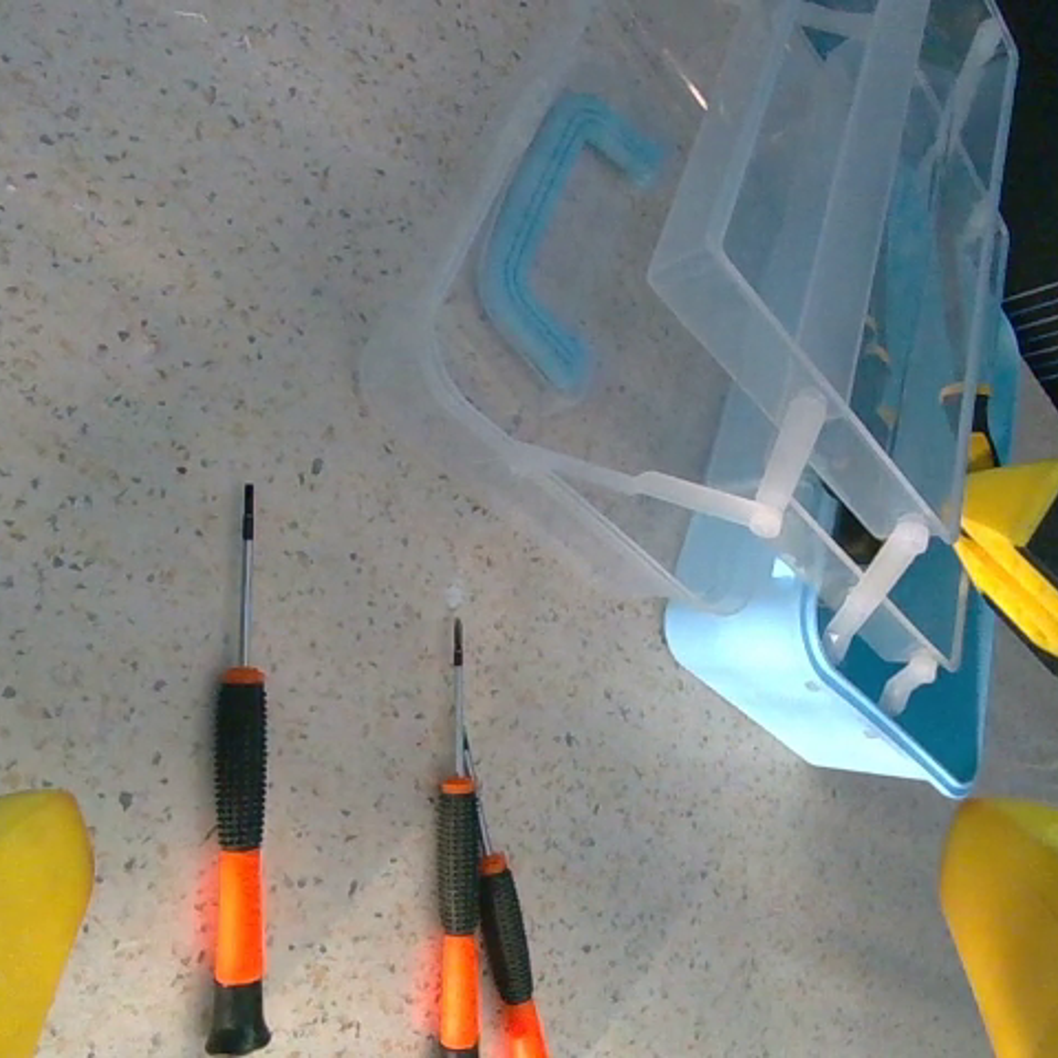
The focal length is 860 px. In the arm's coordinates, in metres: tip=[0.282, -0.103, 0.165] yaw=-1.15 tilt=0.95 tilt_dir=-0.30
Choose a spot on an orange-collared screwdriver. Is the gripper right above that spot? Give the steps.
Orange-collared screwdriver: pixel (503, 924)
Spot straight below the gripper: (79, 755)
Gap right in the picture ≈ 0.127 m
Gap up in the picture ≈ -0.057 m
Picture right, in the arm's axes = (cos(yaw), sin(yaw)) = (cos(-1.15), sin(-1.15)) = (0.408, -0.913)
Picture up, in the arm's axes = (-sin(yaw), cos(yaw)) = (0.913, 0.408)
Move = gap right · picture right + gap up · picture up = 0.127 · (0.408, -0.913) + (-0.057) · (0.913, 0.408) = (0.000, -0.139) m
Goal = tip + move = (0.282, -0.103) + (0.000, -0.139) = (0.282, -0.242) m
Length of the move = √(0.000² + (-0.139)²) = 0.139 m
Lined up (within 0.02 m)? 0.139 ≥ 0.02, so no
